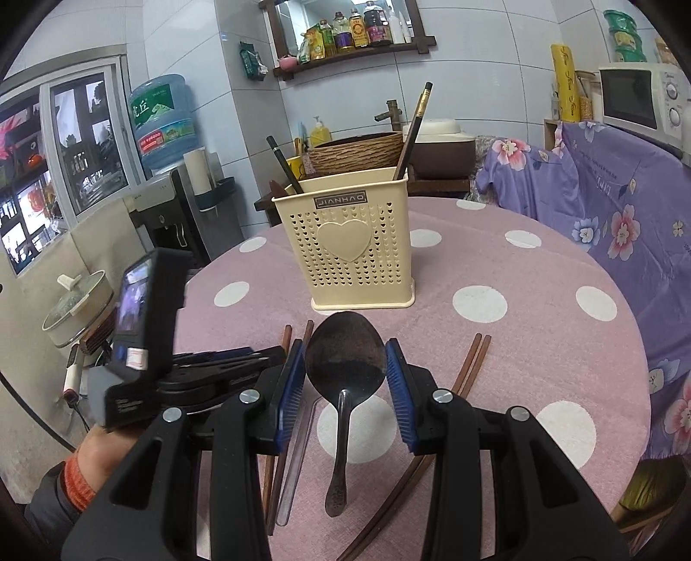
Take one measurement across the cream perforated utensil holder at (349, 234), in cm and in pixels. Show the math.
Physical size ≈ 12.9 cm
Opposite edges: (291, 244), (409, 236)
Size in the image = √((409 − 291)² + (244 − 236)²) = 118 px
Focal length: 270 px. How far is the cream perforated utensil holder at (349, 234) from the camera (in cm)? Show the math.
Depth = focal length × physical size ÷ size in the image = 270 × 12.9 ÷ 118 = 29.5 cm
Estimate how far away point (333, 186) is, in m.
0.306
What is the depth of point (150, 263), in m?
0.130
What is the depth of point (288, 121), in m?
1.161
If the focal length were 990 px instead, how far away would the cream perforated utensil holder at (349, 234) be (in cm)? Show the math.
Depth = focal length × physical size ÷ size in the image = 990 × 12.9 ÷ 118 = 108.2 cm
